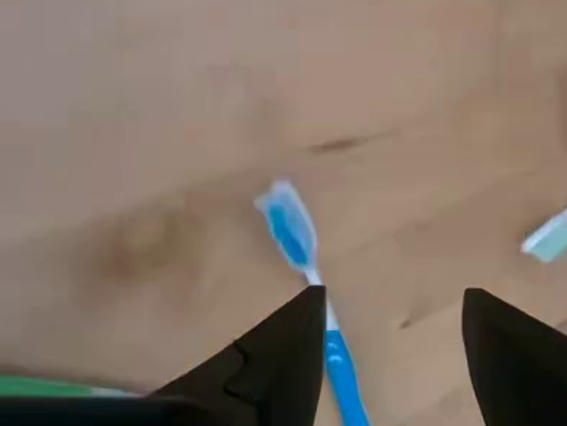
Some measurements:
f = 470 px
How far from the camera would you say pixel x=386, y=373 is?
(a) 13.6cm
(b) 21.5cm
b
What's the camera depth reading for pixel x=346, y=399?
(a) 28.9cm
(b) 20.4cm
b
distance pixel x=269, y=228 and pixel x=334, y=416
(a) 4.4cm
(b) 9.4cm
b
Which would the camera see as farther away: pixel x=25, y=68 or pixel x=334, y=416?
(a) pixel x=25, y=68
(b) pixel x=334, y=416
b
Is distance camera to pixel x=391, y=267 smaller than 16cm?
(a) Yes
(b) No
b
